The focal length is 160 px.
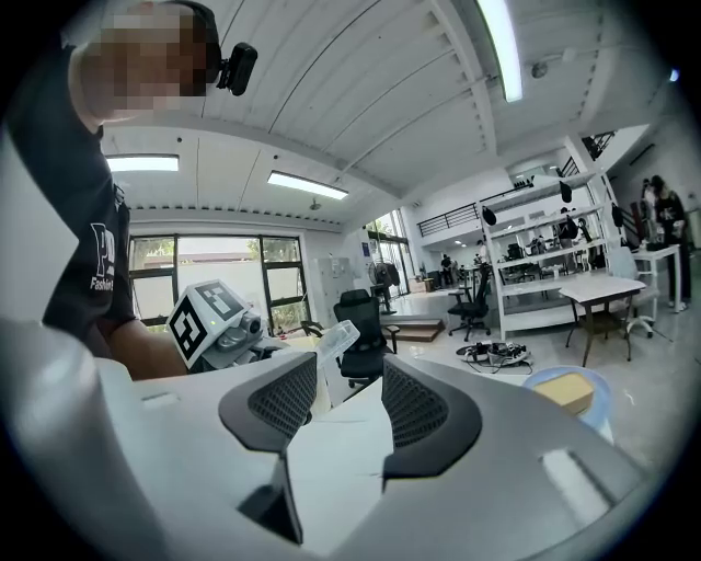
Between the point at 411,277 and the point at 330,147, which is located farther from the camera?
the point at 411,277

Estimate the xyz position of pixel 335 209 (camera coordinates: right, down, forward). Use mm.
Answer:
(-354, -1473, 3601)

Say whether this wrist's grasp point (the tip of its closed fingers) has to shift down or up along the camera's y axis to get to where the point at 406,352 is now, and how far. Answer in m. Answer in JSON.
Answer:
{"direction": "down", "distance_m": 1.099}

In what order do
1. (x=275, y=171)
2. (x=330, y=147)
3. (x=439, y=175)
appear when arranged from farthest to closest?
(x=439, y=175) → (x=330, y=147) → (x=275, y=171)

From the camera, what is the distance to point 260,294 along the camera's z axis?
318.2 cm

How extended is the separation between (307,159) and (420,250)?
4.603 meters

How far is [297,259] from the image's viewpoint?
3920mm

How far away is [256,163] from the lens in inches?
68.70

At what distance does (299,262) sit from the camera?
3.922 metres

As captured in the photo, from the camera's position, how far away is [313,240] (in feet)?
13.056

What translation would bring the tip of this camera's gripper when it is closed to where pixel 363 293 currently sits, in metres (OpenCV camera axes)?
(0.141, 0.155, 1.760)

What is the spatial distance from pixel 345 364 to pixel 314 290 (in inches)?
92.13

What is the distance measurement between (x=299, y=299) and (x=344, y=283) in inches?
45.21

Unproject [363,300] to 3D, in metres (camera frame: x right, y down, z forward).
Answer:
(0.132, 0.292, 1.838)

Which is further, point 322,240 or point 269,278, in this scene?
point 322,240

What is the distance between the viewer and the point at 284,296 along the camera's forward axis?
3583mm

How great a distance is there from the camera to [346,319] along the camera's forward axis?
1790mm

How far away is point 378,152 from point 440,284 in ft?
15.646

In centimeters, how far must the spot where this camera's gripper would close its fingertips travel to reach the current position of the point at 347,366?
146.3

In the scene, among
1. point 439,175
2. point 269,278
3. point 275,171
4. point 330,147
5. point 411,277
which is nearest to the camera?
point 275,171

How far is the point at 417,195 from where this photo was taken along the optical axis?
3.076 m

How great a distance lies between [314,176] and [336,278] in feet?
6.931

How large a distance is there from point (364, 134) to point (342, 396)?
9.963 ft

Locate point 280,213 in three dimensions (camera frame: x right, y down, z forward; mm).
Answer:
(-1484, -1301, 3224)

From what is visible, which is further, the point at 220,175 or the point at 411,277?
the point at 411,277

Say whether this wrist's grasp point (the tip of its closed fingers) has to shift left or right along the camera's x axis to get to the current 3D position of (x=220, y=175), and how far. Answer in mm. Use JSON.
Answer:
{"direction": "left", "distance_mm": 1770}

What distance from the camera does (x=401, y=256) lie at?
17.927 feet
